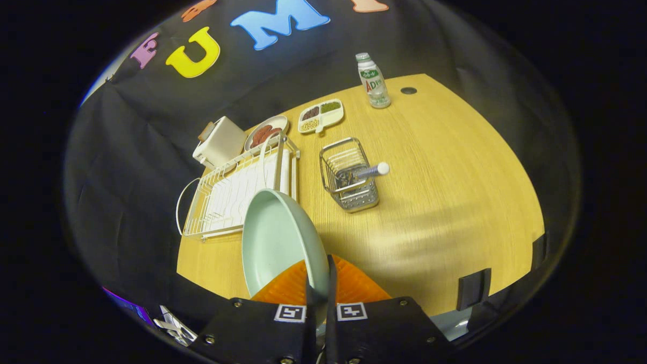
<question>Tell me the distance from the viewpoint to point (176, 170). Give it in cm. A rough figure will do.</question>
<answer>Approx. 80 centimetres</answer>
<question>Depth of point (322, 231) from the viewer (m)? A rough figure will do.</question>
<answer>Approx. 0.30 metres</answer>
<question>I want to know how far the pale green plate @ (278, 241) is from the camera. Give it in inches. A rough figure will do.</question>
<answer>Approx. 8 inches</answer>
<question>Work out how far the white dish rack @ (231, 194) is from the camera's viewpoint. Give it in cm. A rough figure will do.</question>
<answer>Approx. 49 centimetres</answer>
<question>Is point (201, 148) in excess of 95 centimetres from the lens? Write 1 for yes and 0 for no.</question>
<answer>0</answer>
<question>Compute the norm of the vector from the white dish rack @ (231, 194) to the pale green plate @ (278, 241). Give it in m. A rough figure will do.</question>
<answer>Approx. 0.36 metres</answer>
